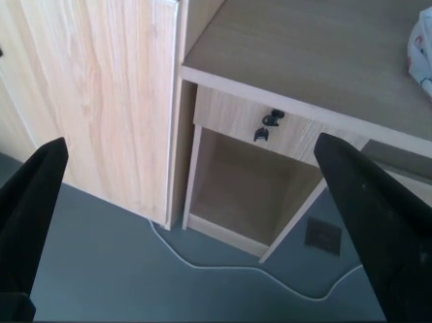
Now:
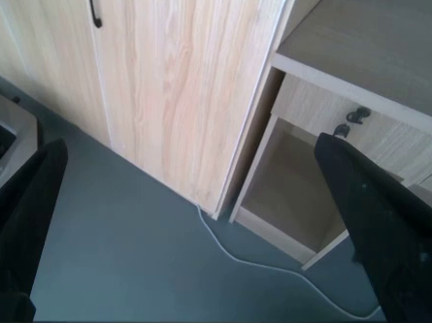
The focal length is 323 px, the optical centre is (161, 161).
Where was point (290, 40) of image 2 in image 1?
[196, 49]
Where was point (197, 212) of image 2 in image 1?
[149, 226]
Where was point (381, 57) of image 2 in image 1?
[286, 56]
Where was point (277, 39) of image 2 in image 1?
[180, 51]
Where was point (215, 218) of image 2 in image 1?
[167, 229]
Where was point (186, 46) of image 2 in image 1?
[94, 67]
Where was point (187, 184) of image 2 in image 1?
[132, 201]
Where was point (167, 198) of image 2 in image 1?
[117, 216]
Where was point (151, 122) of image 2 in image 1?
[81, 146]
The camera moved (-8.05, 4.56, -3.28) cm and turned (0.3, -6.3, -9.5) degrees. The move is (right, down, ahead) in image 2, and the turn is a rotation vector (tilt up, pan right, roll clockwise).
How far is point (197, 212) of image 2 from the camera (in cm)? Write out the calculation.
Match in image 1: (149, 226)
Lens distortion: small
Without the rotation = (149, 226) rotated by (-0.3, 6.3, 9.5) degrees = (174, 228)
Shift in x = 174 − 197 = -23 px
Pixels from centre = 174 − 161 = 13 px
Depth = (focal length × move right − pixels from centre × move ahead) ÷ shift = (323 × (-8.05) − 13 × (-3.28)) ÷ (-23) = (-2600.15 − (-42.64)) ÷ (-23) = -2557.51 ÷ (-23) = 111.2 cm
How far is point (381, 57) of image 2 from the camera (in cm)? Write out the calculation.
Match in image 1: (286, 56)
Lens distortion: small
Without the rotation = (286, 56) rotated by (-0.3, 6.3, 9.5) degrees = (345, 79)
Shift in x = 345 − 381 = -36 px
Pixels from centre = 345 − 161 = 184 px
Depth = (focal length × move right − pixels from centre × move ahead) ÷ shift = (323 × (-8.05) − 184 × (-3.28)) ÷ (-36) = (-2600.15 − (-603.52)) ÷ (-36) = -1996.63 ÷ (-36) = 55.5 cm
